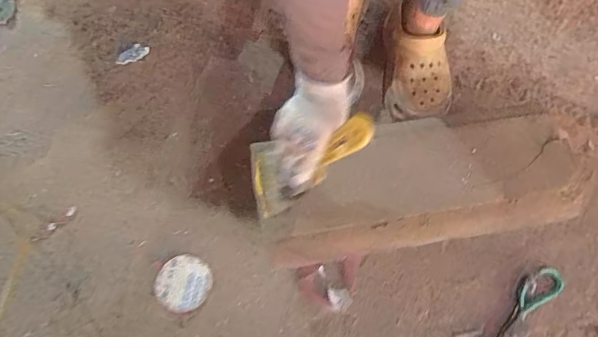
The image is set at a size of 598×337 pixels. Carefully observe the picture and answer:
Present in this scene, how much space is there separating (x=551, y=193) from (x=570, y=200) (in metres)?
0.041

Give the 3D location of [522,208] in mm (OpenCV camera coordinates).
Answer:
(331, 59, 581)

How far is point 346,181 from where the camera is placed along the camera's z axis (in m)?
0.582

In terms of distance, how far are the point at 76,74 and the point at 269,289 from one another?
1.843 ft

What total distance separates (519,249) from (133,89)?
29.74 inches

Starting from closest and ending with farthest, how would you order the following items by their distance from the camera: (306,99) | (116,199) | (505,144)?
(306,99) < (505,144) < (116,199)

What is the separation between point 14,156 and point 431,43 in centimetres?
77.2

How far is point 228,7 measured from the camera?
0.828 m

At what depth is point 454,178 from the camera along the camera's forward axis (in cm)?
58.4

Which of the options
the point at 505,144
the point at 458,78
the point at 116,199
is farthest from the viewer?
the point at 458,78

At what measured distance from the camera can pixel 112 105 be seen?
74.2 centimetres

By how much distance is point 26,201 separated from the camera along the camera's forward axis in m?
0.672

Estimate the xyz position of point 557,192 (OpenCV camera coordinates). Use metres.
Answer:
(0.382, 0.035, 0.581)

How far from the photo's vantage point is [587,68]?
0.766 meters

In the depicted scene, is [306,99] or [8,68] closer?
[306,99]

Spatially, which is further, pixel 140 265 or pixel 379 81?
pixel 379 81

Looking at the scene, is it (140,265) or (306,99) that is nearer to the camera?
(306,99)

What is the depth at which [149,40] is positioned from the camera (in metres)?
0.798

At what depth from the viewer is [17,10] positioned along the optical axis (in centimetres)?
81.0

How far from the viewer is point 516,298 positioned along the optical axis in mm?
632

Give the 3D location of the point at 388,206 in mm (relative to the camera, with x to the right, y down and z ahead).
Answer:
(131, 56, 575)

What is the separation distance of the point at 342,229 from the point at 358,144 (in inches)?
6.32

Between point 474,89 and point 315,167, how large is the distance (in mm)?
430
